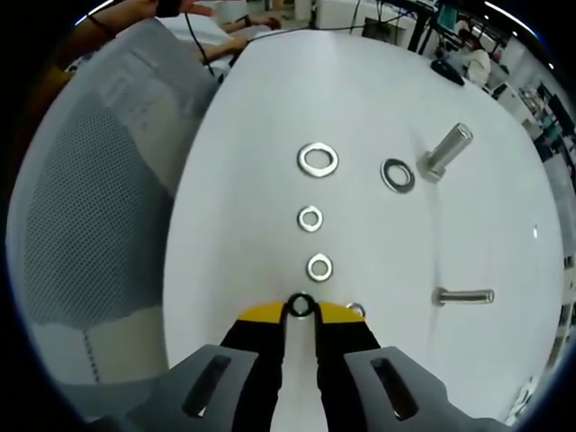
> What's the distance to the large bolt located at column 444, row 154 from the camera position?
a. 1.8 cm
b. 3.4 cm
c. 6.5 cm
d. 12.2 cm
d
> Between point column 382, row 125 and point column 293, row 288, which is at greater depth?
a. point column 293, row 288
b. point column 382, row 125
b
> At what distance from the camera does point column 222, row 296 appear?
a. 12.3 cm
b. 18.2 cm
a
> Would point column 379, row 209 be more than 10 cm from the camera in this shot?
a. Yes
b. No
a
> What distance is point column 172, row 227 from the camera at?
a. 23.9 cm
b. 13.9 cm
b
